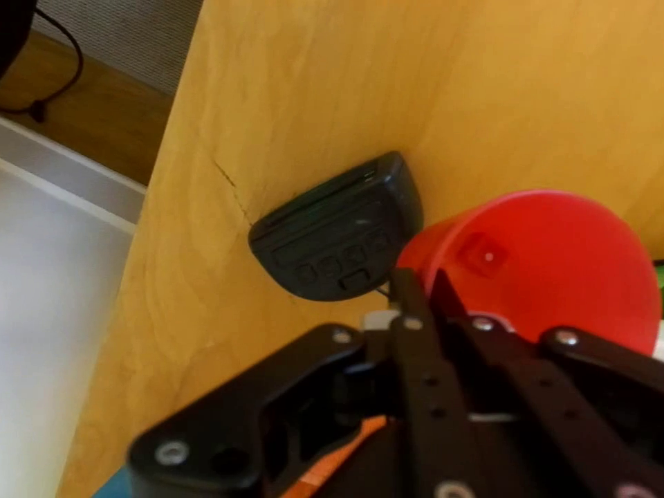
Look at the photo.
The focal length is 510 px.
- How far off is point 340,148 from whoever took this picture in cm?
= 30.4
- I want the depth gap: how far behind point 606,310 is point 252,266 in cm?
= 15.3
- Where along the depth axis is the cup located at 568,256, counting from the camera in cm?
= 19.3
- Is point 162,34 more than 58 cm from where the picture was taken? (yes/no)
= yes
- Between the cup located at 568,256 and point 162,34, how far is it in cm?
= 113.4
- Of the two, point 564,104 and point 170,129, which is closest to the camera?
= point 564,104
